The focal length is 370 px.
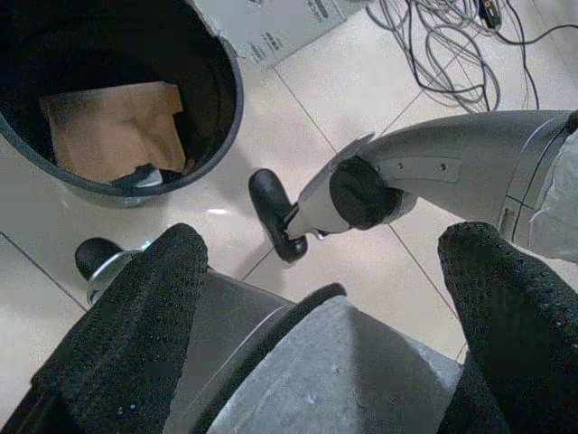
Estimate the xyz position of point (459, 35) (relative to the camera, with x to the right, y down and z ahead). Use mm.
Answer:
(474, -524, 1043)

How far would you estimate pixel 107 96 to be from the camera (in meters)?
0.547

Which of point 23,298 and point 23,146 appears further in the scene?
point 23,298

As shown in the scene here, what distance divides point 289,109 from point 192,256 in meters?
0.715

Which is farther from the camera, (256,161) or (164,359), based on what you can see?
(256,161)

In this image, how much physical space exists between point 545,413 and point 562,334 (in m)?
0.015

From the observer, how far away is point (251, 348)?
11.7 cm

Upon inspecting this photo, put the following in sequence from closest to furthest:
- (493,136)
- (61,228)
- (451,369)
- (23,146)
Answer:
(451,369), (493,136), (23,146), (61,228)

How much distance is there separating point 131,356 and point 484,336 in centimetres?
7.4

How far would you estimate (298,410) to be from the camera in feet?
0.339

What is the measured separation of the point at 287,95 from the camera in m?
0.766

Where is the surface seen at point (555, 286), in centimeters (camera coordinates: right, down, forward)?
(4.9, 1.3, 6.9)

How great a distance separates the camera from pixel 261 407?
0.104 m

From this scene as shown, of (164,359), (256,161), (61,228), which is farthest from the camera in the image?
(256,161)

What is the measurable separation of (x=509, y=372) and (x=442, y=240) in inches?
1.48

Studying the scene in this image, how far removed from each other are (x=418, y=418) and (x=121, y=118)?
1.902 ft

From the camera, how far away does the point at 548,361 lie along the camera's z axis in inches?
2.50

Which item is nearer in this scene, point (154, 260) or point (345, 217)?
point (154, 260)

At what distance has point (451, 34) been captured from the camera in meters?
1.024

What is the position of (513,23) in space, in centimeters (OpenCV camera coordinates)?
(71.8, -63.6, 118.9)

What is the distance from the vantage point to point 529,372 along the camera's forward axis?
68mm

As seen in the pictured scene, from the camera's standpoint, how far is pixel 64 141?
0.507 metres

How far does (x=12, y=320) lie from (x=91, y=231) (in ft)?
0.515
